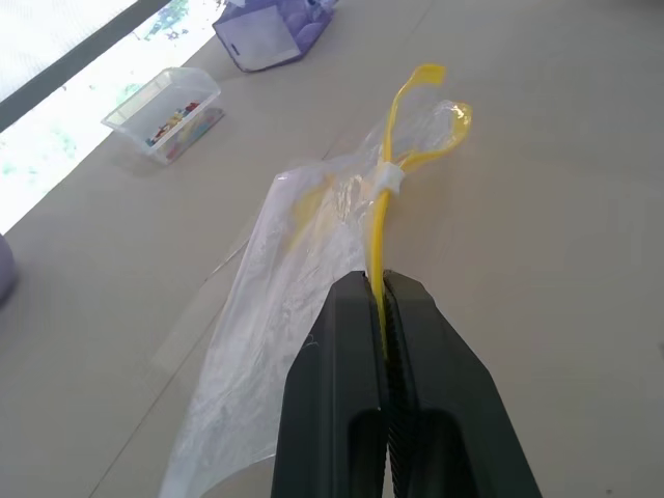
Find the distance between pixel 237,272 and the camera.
251 mm from the camera.
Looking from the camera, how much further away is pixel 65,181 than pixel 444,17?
About 176 mm further away.
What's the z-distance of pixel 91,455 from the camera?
Maybe 213 mm.
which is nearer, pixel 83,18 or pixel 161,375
Going with pixel 161,375.
